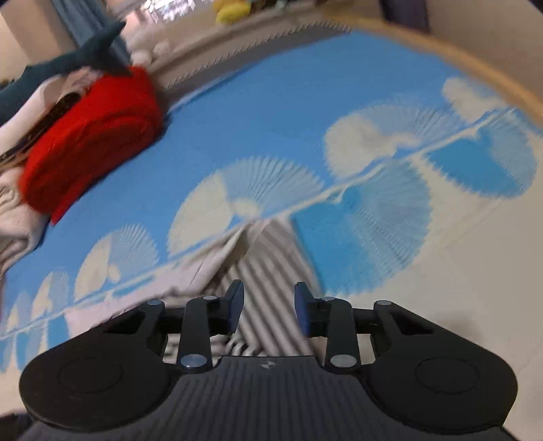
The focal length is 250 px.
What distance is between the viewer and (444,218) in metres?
0.277

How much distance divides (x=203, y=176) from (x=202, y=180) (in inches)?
0.49

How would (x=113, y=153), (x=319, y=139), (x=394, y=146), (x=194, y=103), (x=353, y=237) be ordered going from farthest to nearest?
(x=194, y=103) → (x=113, y=153) → (x=319, y=139) → (x=394, y=146) → (x=353, y=237)

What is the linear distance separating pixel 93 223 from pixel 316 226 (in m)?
0.586

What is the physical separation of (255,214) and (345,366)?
1.128 ft

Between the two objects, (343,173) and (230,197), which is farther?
(230,197)

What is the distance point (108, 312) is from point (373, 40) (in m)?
1.039

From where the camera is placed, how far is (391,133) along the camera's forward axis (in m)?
0.386

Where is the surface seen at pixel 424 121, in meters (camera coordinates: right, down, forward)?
(0.286, -0.192, 0.375)

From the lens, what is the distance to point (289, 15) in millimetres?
851

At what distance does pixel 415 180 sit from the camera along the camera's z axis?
1.059 ft

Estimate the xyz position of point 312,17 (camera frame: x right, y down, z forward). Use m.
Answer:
(0.203, -0.968, 0.871)

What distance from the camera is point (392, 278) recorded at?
0.268 m

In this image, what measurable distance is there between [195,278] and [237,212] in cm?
12.4

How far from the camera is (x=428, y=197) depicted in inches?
11.90

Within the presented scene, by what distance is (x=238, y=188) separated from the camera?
436mm

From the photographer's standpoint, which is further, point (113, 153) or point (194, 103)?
point (194, 103)

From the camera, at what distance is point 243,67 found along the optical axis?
2.490ft

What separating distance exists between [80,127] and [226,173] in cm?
47.7

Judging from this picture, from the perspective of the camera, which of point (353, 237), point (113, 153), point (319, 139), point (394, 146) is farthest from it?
point (113, 153)

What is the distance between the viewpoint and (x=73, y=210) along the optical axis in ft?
2.210

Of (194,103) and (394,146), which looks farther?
(194,103)

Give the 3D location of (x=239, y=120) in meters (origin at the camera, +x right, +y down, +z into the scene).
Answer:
(-0.071, -0.252, 0.567)
